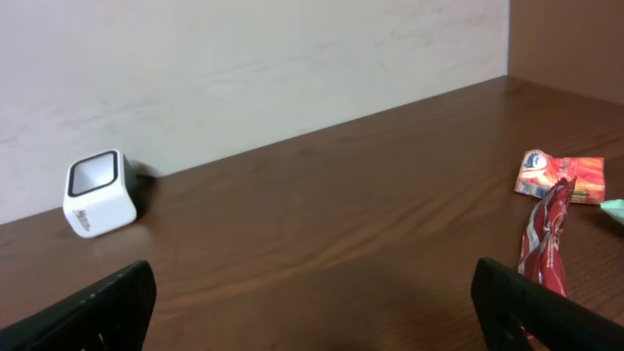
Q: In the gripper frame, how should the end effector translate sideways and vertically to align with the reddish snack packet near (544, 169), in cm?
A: The alignment correction needed for the reddish snack packet near (544, 169) in gripper coordinates is 23.9 centimetres to the right and 5.7 centimetres down.
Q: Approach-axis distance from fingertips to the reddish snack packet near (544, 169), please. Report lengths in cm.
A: That'd be 22.3 centimetres.
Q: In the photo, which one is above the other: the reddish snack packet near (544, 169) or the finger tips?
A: In the photo, the reddish snack packet near (544, 169) is above the finger tips.
